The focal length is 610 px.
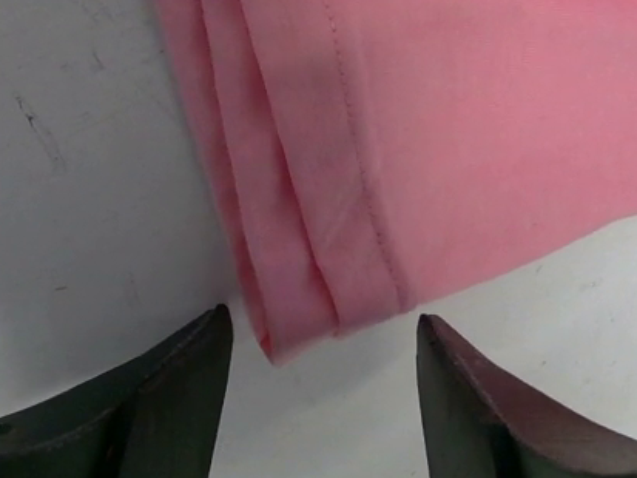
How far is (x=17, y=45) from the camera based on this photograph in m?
0.11

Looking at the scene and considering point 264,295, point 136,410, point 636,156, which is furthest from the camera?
point 636,156

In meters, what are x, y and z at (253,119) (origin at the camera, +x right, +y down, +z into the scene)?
(-0.014, -0.025, 0.129)

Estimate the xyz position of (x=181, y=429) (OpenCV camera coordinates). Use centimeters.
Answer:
(-2.6, 3.6, 11.4)

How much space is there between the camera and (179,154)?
0.13m

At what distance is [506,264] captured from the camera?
7.28 inches

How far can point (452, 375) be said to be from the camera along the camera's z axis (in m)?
0.10

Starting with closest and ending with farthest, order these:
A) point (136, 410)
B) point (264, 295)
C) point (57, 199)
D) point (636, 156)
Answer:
point (136, 410)
point (57, 199)
point (264, 295)
point (636, 156)

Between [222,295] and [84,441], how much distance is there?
7.8 centimetres

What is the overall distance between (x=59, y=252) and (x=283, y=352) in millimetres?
56

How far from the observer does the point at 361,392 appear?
19.0 centimetres

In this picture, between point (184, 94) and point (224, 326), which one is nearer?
point (184, 94)

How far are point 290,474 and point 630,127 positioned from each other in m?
0.15

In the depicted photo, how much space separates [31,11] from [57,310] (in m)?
0.06

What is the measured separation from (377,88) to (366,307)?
5.4 centimetres

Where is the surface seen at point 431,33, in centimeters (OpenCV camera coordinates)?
(2.6, -4.8, 14.0)

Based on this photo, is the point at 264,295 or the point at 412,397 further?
the point at 412,397

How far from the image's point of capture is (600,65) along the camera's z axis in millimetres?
167

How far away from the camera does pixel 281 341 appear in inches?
5.81

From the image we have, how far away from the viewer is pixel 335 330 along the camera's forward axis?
0.15m

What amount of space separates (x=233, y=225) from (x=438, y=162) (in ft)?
0.18

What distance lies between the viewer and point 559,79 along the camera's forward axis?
0.16 m
